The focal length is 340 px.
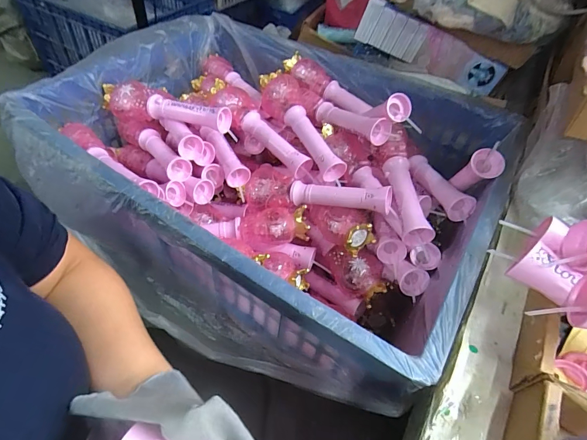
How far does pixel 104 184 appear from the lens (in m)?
0.487

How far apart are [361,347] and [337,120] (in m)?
0.499

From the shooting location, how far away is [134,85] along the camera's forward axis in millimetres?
724

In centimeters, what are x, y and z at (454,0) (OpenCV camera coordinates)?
(29.7, -40.8, 66.9)

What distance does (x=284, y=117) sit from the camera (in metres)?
0.725

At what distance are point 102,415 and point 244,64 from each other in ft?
3.050

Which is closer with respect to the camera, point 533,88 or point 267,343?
point 267,343

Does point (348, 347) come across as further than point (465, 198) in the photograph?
No

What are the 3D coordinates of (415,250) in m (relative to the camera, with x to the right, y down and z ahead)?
(0.216, 0.057, 0.629)

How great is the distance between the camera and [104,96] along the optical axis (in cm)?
72.6

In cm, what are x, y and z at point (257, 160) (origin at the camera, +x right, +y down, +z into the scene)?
(-9.4, -14.9, 86.6)

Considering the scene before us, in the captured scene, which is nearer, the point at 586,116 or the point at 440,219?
the point at 586,116

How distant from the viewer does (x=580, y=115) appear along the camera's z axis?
427 mm

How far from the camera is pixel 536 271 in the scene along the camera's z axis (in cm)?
36.8

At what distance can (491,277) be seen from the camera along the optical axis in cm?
46.2

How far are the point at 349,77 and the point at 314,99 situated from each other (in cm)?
9.9

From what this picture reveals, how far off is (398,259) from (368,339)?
0.965ft

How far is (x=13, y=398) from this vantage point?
198 mm

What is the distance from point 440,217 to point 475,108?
26.8 cm

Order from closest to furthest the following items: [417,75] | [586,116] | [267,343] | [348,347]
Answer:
[348,347], [586,116], [267,343], [417,75]

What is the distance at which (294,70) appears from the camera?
0.821m

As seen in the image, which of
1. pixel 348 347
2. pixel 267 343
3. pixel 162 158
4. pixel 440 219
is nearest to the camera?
pixel 348 347
